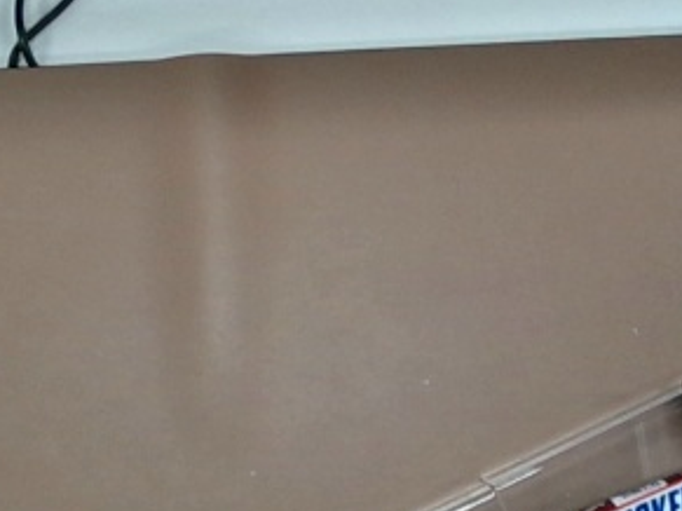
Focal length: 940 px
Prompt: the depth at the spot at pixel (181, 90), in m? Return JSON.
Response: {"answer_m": 0.659}

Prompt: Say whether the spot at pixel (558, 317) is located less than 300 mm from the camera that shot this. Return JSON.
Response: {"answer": false}

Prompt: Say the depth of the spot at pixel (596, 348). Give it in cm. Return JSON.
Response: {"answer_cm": 60.9}

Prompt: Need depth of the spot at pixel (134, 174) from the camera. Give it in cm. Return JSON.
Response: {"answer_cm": 63.3}

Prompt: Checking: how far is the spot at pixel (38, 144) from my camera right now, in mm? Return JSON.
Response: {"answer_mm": 637}

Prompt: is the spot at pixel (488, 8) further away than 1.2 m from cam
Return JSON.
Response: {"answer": false}

